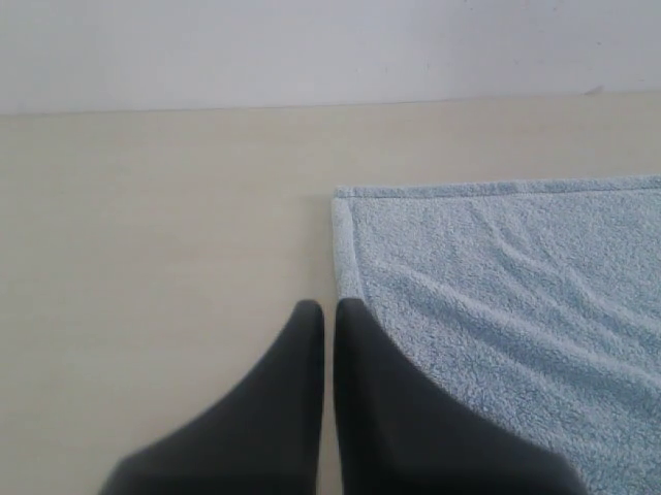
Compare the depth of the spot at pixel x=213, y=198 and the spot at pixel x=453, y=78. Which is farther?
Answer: The spot at pixel x=453, y=78.
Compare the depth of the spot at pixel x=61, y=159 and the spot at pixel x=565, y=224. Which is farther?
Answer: The spot at pixel x=61, y=159.
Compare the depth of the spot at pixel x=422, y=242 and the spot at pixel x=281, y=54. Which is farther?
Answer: The spot at pixel x=281, y=54.
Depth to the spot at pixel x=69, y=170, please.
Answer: 54.3 centimetres.
